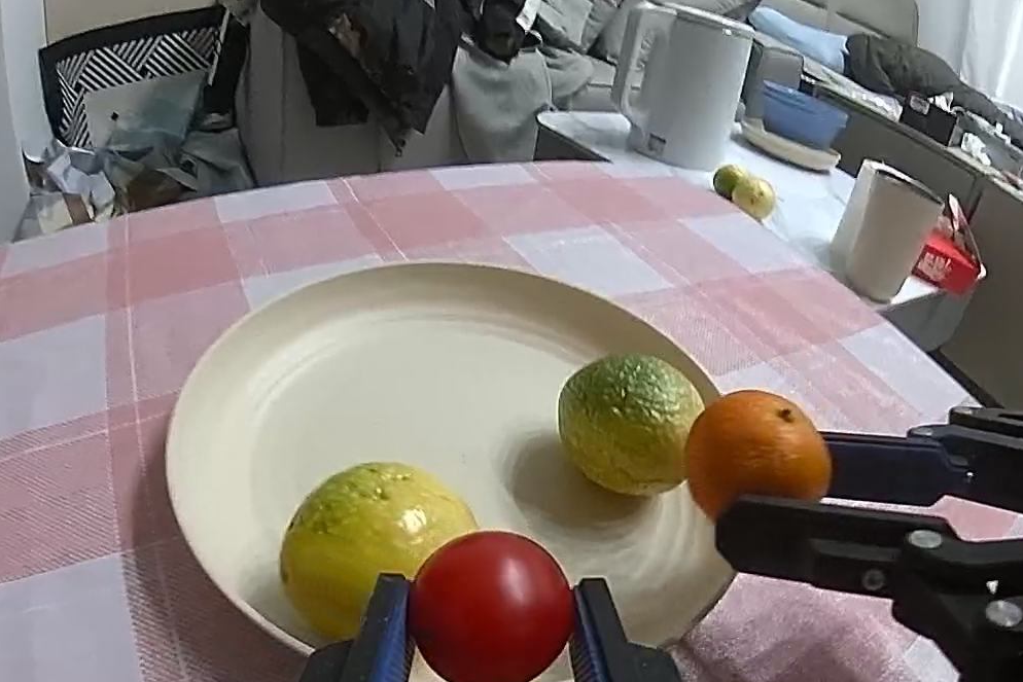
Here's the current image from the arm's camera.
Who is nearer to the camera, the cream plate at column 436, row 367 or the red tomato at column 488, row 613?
the red tomato

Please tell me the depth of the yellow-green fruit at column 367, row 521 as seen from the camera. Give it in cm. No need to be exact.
14 cm

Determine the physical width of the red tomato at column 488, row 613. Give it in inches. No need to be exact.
1 in

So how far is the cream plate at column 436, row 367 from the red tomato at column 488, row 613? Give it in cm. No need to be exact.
16 cm

